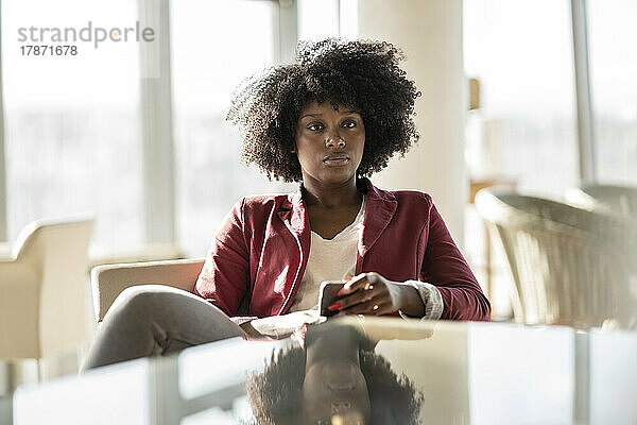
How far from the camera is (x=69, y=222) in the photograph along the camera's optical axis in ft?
10.9

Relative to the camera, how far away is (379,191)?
219 centimetres

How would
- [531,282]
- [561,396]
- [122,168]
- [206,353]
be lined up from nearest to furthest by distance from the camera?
1. [561,396]
2. [206,353]
3. [531,282]
4. [122,168]

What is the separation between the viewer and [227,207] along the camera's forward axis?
489 centimetres

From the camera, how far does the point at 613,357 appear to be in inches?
47.4

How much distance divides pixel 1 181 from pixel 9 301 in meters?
1.23

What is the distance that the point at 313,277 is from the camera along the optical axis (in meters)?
2.03

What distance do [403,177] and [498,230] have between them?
403 mm

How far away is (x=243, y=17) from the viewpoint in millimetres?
4914

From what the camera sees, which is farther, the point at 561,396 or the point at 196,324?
the point at 196,324

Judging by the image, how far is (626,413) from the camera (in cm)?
92

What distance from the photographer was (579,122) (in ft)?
17.3

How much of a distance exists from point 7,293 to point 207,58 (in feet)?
6.73

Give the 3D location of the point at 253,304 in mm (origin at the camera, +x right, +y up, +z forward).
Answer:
(-166, -233, 2066)

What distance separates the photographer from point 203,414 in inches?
37.1

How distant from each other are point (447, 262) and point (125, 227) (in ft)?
9.49

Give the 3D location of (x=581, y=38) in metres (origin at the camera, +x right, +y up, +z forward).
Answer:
(1.68, 1.11, 5.19)

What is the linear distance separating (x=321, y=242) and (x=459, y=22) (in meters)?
1.42

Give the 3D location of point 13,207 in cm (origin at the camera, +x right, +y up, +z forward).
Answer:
(-159, 2, 423)

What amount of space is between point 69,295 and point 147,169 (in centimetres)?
139

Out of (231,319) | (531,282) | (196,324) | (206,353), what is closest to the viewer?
(206,353)

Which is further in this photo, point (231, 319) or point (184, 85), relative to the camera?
point (184, 85)
